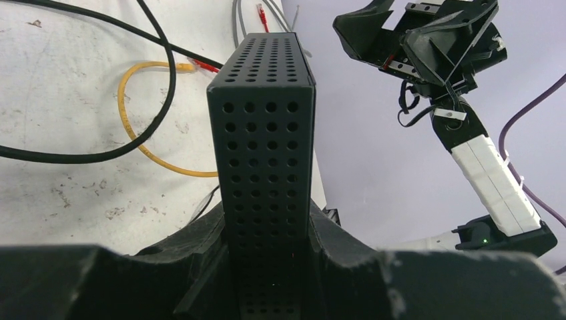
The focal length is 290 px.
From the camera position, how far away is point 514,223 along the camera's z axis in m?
0.439

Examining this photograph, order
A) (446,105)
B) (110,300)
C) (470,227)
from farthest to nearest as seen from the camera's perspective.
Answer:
(470,227) > (446,105) > (110,300)

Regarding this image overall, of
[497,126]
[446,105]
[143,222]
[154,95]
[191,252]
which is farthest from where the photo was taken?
[497,126]

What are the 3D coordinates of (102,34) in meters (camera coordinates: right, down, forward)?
(-0.201, -0.146, 0.321)

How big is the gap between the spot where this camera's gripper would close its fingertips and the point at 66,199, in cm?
22.9

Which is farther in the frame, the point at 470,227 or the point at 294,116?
the point at 470,227

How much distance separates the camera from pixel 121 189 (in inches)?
12.46

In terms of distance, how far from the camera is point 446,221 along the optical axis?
81.0 centimetres

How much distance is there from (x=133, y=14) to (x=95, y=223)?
26.1 cm

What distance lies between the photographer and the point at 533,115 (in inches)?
26.97

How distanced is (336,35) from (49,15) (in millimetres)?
699

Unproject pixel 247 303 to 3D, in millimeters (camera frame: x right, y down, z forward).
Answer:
(-13, 52, 106)

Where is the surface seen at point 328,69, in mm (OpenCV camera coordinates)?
(138, -277, 850)

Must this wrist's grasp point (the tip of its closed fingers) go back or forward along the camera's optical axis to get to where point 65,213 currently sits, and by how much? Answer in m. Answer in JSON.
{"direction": "forward", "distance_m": 0.115}

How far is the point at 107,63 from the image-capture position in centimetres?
32.2

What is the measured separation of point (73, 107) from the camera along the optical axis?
284 mm

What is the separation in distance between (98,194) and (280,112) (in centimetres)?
29.5

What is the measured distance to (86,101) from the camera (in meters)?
0.296

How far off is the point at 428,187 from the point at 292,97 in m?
0.849

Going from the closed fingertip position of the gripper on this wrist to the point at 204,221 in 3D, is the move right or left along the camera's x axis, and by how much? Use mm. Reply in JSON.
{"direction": "left", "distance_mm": 21}

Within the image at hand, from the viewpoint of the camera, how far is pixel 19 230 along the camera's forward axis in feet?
0.768

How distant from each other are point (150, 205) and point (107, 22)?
0.717 feet

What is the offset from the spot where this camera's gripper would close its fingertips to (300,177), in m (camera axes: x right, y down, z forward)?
(0.010, -0.013, -0.070)

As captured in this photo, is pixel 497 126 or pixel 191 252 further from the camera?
pixel 497 126

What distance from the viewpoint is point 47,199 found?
0.830 ft

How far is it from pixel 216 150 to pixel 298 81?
0.027 metres

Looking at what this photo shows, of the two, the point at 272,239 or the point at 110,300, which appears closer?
the point at 110,300
